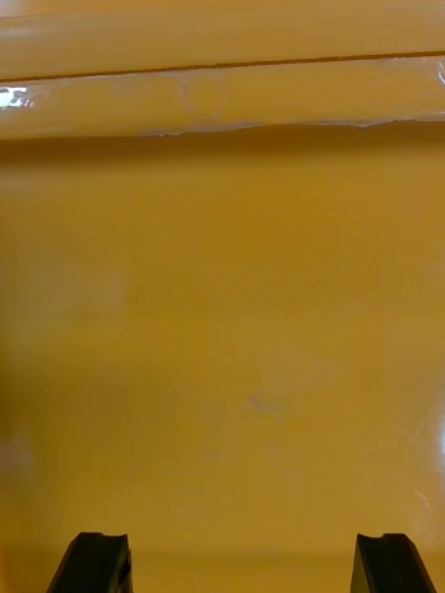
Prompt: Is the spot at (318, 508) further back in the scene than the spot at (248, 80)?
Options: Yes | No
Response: Yes

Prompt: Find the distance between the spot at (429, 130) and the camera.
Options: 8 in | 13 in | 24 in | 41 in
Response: 8 in

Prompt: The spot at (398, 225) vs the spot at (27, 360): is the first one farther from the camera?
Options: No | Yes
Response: No

